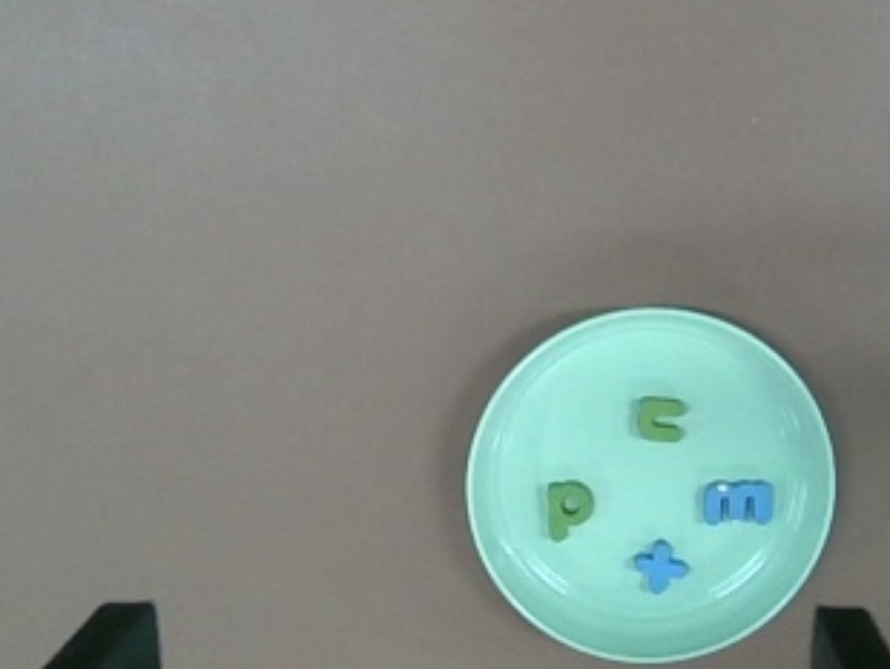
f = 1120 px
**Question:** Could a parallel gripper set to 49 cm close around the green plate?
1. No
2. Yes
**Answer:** 2

